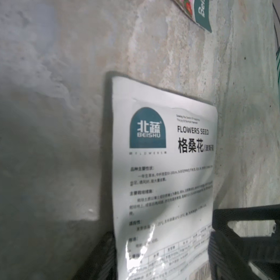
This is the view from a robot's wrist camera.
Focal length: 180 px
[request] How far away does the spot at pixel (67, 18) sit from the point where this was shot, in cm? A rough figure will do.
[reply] Relative to the camera, the spot at pixel (67, 18) sits at a depth of 8 cm.
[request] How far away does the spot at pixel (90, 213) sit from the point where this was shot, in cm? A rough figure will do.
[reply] Relative to the camera, the spot at pixel (90, 213) sits at a depth of 9 cm.
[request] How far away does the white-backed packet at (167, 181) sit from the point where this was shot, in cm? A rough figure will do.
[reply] Relative to the camera, the white-backed packet at (167, 181) sits at a depth of 12 cm.
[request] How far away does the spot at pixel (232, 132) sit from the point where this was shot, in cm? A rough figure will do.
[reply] Relative to the camera, the spot at pixel (232, 132) sits at a depth of 19 cm.
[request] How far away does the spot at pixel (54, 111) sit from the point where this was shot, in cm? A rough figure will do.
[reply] Relative to the camera, the spot at pixel (54, 111) sits at a depth of 8 cm.
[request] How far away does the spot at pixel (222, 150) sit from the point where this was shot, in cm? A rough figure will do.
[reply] Relative to the camera, the spot at pixel (222, 150) sits at a depth of 18 cm.
